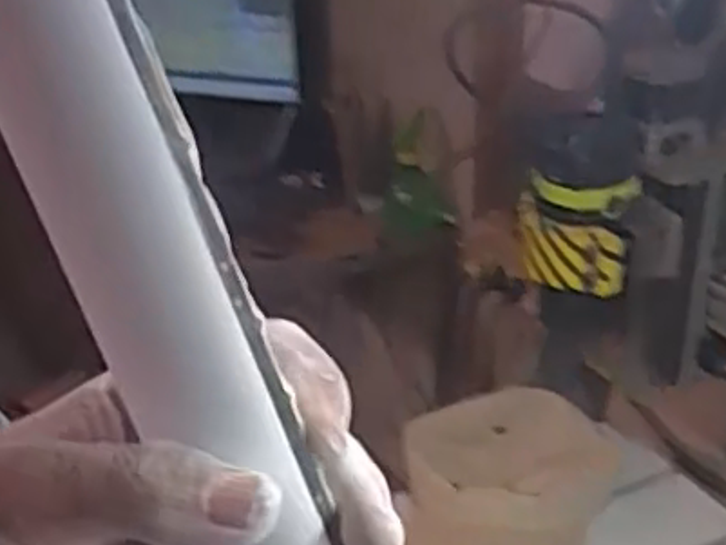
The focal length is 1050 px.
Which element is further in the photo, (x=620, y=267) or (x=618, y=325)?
(x=618, y=325)

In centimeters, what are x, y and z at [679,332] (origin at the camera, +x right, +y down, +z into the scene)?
(27.9, 5.3, 91.3)

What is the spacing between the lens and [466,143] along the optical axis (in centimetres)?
141.6

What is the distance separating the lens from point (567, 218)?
2.712 ft

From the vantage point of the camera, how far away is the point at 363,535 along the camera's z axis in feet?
0.763

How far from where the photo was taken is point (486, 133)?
1371 mm

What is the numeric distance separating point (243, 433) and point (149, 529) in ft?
0.096

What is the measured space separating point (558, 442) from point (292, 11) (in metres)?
0.878

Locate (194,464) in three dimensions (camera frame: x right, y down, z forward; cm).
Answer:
(-3.6, 4.1, 22.1)

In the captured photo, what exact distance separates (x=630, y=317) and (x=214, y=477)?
0.759 meters

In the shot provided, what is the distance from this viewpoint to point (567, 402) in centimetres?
98.0

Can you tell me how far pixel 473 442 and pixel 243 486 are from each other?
0.788 meters

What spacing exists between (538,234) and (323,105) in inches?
33.12

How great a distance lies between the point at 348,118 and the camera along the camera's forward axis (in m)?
1.594

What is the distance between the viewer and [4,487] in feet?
0.756

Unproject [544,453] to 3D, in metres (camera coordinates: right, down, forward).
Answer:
(0.171, 0.171, 0.972)

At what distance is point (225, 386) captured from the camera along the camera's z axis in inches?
9.01

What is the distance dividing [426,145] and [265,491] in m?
1.268

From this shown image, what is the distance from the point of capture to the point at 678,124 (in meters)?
0.844
